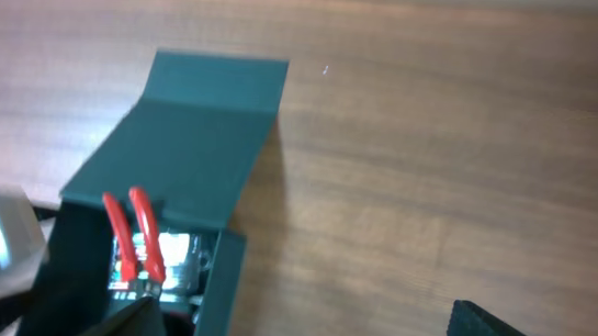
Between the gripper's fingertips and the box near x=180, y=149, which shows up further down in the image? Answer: The gripper's fingertips
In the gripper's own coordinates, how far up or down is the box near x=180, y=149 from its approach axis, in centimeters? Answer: Down by 6.7 centimeters
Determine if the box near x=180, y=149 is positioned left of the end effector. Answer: Yep
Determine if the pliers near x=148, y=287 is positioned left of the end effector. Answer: Yep
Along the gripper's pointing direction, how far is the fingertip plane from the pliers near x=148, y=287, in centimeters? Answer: 21.4 centimeters
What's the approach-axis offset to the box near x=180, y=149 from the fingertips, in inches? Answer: 13.1 inches
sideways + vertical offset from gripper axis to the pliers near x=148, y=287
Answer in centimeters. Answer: Left by 16.3 centimeters; down by 17.3 centimeters
